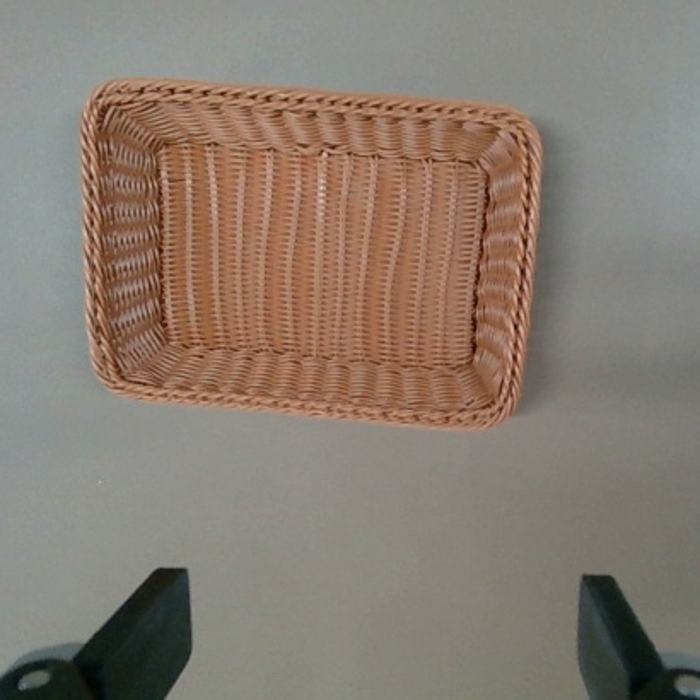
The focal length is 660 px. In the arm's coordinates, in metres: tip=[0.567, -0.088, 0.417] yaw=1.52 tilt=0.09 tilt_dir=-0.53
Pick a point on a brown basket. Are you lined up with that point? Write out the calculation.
Brown basket: at (304, 98)
Spot straight below the gripper: (436, 350)
Error right in the image ≈ -0.092 m
Error up in the image ≈ 0.198 m
Image right, in the arm's axes = (cos(yaw), sin(yaw)) = (cos(1.52), sin(1.52)) = (0.051, 0.999)
Image up, in the arm's axes = (-sin(yaw), cos(yaw)) = (-0.999, 0.051)
Move = error right × image right + error up × image up = -0.092 × (0.051, 0.999) + 0.198 × (-0.999, 0.051) = (-0.202, -0.082) m
Goal = tip + move = (0.567, -0.088) + (-0.202, -0.082) = (0.365, -0.170) m
Distance to move = √((-0.202)² + (-0.082)²) = 0.218 m
Lined up (within 0.02 m)? 0.218 ≥ 0.02, so no
